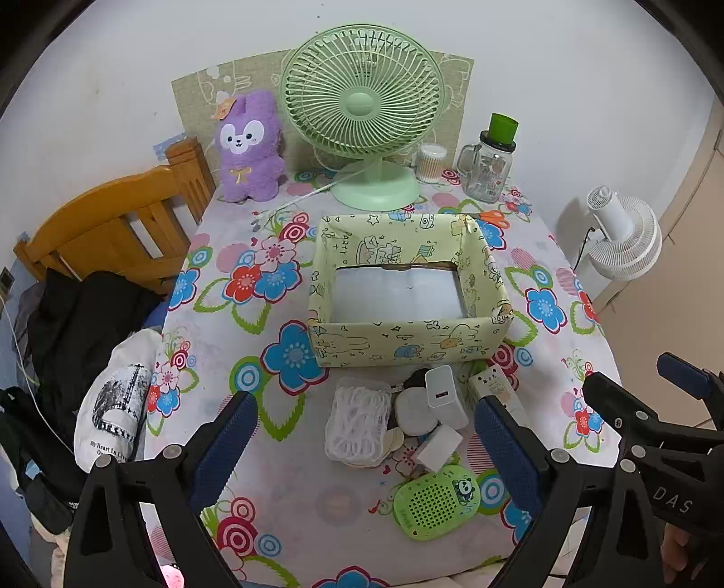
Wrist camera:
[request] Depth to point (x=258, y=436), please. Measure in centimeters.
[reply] 26.5 centimeters
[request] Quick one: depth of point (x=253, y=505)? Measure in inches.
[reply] 8.5 inches
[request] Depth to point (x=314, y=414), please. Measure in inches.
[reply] 11.2 inches
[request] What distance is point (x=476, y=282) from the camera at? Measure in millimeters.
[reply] 313 millimeters
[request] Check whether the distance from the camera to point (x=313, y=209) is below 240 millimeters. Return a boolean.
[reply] false
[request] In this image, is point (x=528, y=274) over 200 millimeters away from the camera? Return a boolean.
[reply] true
